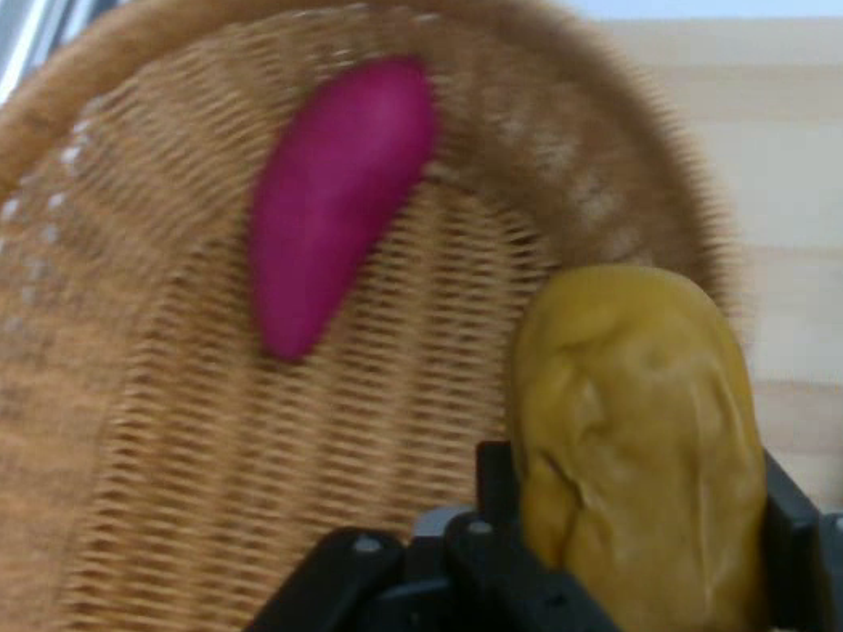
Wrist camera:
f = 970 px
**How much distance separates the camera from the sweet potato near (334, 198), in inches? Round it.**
Estimated at 13in.

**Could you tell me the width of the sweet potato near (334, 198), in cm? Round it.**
5cm wide.

